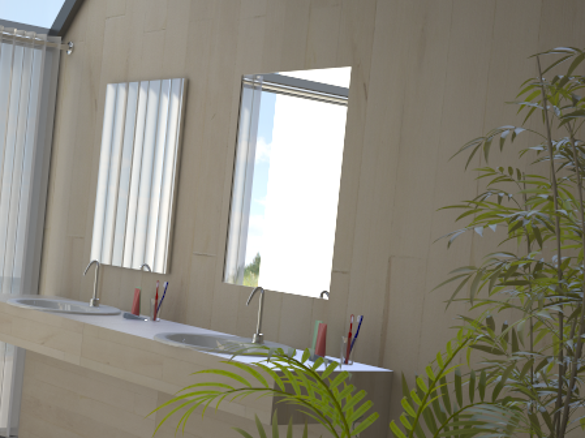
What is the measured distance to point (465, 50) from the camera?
3.90 meters

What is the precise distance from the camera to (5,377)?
5.80 meters

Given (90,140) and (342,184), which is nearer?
(342,184)

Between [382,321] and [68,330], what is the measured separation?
137cm

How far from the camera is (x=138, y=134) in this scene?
17.5 ft

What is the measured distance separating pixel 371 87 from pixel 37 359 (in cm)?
243

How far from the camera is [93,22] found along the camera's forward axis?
5764 millimetres

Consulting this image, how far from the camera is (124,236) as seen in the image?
17.5 feet

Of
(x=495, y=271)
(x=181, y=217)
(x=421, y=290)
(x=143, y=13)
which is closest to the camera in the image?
(x=495, y=271)

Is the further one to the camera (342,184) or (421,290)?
(342,184)

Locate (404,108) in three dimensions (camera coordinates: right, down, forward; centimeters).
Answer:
(39, -38, 408)

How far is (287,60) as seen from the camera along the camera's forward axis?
459 centimetres

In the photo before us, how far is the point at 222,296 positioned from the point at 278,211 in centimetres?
48

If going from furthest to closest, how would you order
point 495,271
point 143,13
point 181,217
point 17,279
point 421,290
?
point 17,279 → point 143,13 → point 181,217 → point 421,290 → point 495,271

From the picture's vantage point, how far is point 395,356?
13.2 ft

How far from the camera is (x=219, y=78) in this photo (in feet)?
16.1

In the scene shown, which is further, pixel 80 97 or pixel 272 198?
pixel 80 97

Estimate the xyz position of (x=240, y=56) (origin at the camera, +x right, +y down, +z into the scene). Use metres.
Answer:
(-0.22, -0.68, 4.82)

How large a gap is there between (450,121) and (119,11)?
2256mm

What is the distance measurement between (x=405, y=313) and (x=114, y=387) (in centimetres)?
168

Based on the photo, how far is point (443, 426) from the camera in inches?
97.9

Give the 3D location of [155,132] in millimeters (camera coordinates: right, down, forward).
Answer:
(-622, -394, 5214)

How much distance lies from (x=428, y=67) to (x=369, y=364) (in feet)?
3.46
